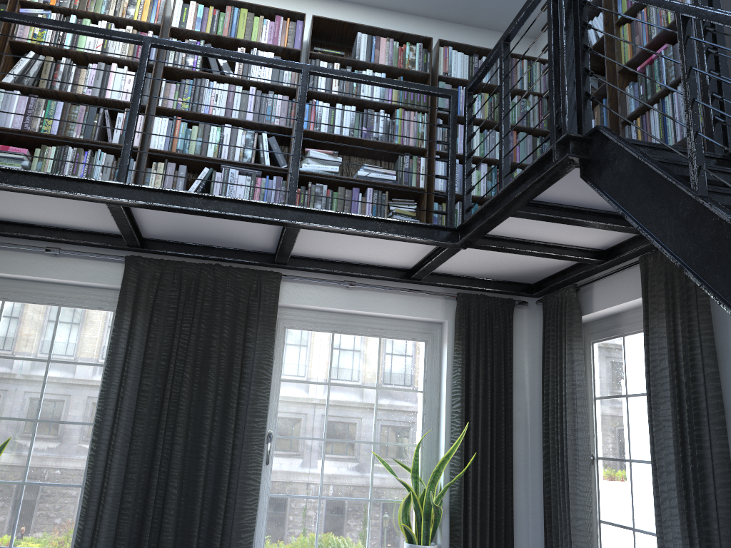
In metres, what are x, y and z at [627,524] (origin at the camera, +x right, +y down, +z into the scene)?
(1.41, 1.48, 3.39)

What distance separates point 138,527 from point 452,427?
6.24 ft

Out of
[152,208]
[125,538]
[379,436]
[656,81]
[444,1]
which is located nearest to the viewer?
[656,81]

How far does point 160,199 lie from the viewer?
122 inches

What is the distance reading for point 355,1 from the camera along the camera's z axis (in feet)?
15.5

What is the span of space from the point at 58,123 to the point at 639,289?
342 centimetres

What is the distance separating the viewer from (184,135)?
390cm

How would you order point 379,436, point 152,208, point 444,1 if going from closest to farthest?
point 152,208 < point 379,436 < point 444,1

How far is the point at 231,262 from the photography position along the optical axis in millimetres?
4008

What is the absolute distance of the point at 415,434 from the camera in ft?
13.5

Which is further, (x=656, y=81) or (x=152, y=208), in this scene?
(x=152, y=208)

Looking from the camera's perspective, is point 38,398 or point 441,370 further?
point 441,370

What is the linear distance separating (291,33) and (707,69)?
2.63 m

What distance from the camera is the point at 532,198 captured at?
2661 millimetres

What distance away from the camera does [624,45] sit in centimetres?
324

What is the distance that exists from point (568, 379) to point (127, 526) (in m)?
2.57

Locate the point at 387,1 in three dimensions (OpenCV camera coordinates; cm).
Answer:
(17, -183, 469)

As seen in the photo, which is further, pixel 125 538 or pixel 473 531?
pixel 473 531

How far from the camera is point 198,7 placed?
4.16 metres

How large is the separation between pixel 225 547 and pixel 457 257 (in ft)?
6.94

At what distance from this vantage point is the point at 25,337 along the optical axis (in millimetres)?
3776

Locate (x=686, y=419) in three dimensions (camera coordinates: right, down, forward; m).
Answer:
(1.38, 0.73, 2.71)

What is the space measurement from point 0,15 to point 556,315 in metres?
3.48
